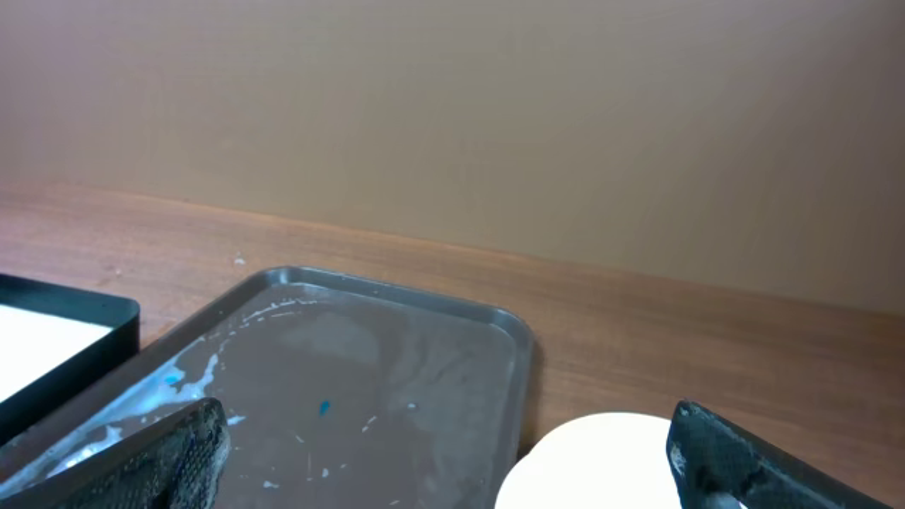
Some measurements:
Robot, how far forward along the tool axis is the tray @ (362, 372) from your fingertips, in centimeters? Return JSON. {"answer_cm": 23.1}
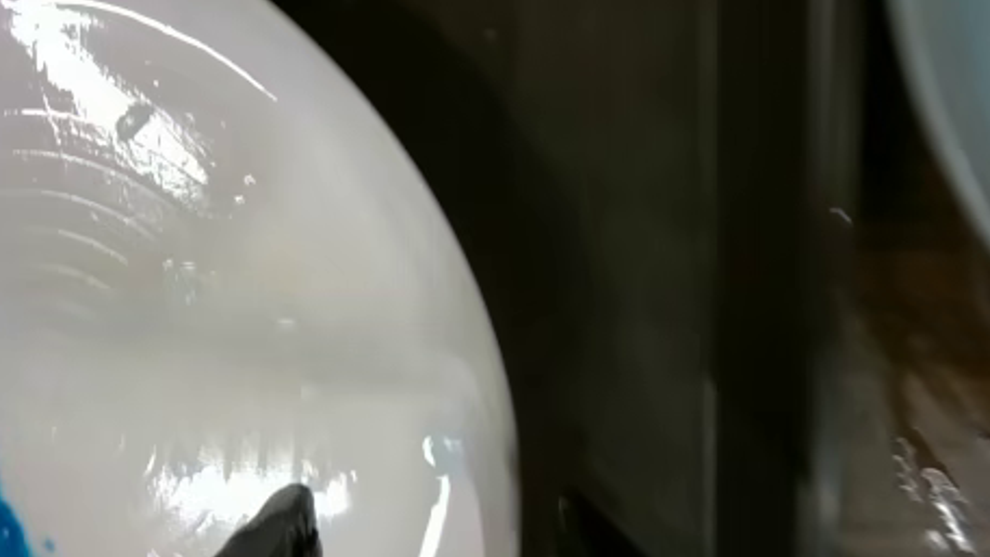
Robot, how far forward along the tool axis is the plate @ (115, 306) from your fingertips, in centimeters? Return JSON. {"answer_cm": 4.6}
